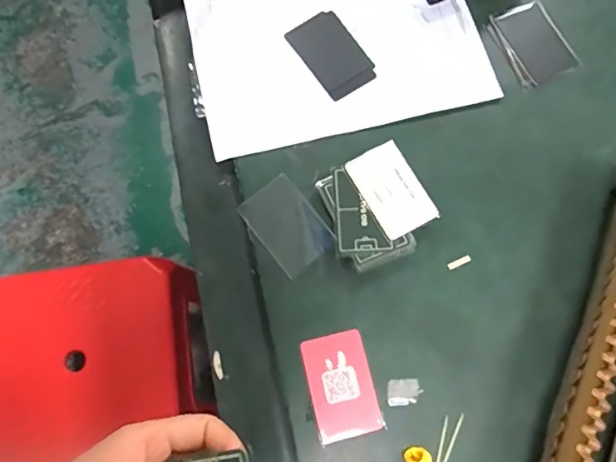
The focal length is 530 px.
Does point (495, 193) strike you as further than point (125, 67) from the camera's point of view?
No

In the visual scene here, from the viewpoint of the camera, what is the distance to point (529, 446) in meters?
0.43

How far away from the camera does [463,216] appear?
493 millimetres

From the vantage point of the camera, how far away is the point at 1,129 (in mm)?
1381

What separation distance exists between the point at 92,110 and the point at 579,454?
1368 millimetres

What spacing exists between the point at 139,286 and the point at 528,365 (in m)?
0.56

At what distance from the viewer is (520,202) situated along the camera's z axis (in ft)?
1.64

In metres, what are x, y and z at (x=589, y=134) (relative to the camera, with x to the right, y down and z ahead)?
(0.277, -0.095, 0.512)

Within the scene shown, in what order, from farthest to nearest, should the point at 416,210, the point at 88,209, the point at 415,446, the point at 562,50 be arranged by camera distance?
the point at 88,209 > the point at 562,50 > the point at 416,210 > the point at 415,446

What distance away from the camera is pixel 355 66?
0.54 meters

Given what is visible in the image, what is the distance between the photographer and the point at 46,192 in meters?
1.33

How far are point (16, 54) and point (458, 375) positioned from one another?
148.5cm

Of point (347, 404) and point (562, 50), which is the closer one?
point (347, 404)

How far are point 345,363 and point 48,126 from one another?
1218mm

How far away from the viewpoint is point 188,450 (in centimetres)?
29.6

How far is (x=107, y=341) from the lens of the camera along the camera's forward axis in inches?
30.60

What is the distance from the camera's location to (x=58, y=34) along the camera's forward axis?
146.6cm

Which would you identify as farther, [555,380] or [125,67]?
[125,67]

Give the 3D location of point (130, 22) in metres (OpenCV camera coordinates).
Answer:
(-0.486, -0.571, 1.448)

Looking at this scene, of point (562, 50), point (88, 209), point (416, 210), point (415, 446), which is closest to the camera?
point (415, 446)

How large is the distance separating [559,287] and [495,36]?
26.8 centimetres

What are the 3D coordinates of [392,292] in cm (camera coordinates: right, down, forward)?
(7.7, 5.6, 47.3)

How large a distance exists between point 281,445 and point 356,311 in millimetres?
131
